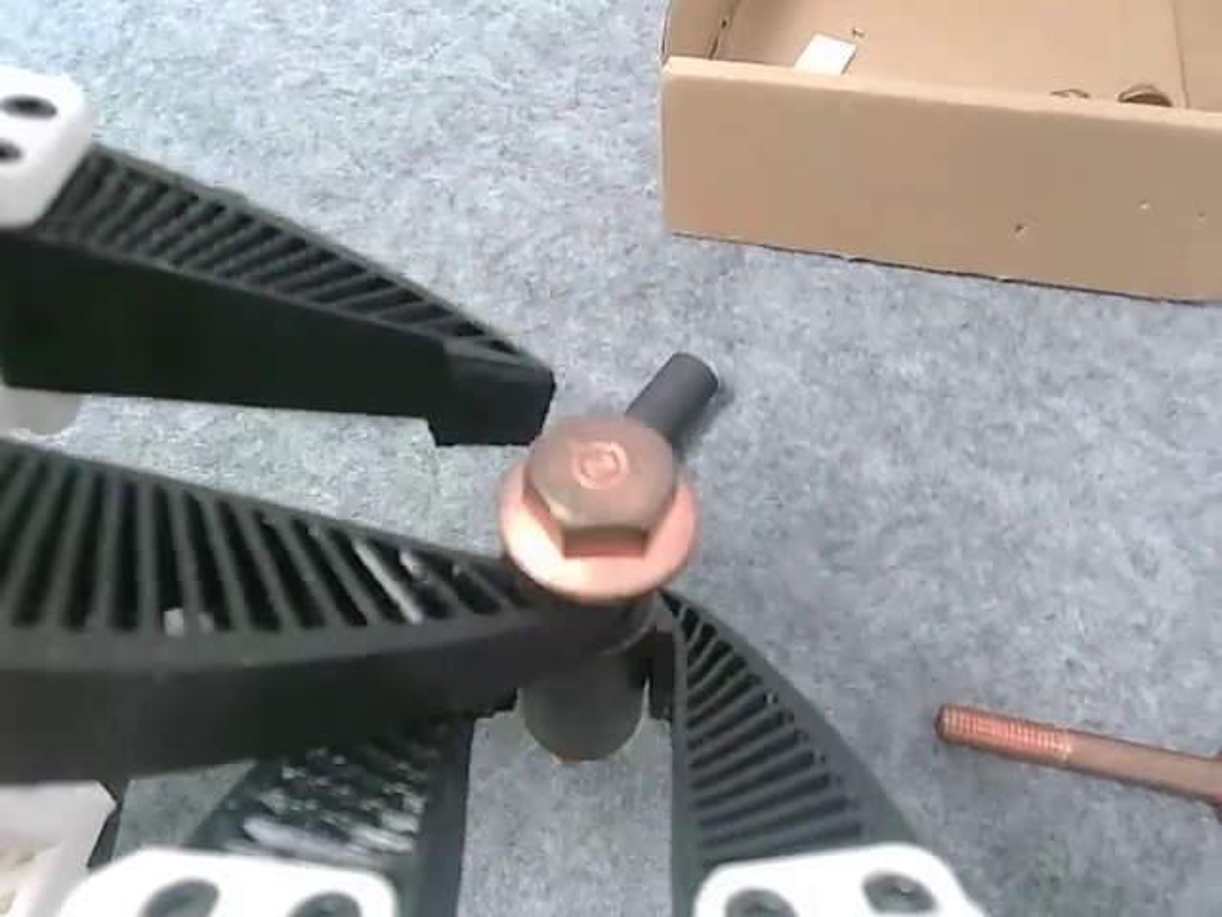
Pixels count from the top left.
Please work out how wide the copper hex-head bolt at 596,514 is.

around 1.9 cm

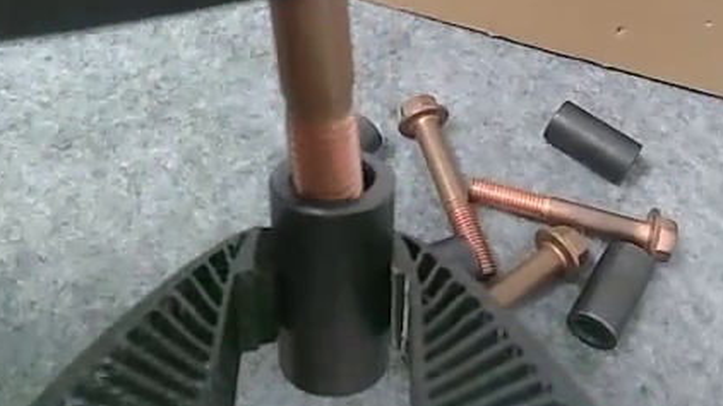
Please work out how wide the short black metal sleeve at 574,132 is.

around 1.8 cm

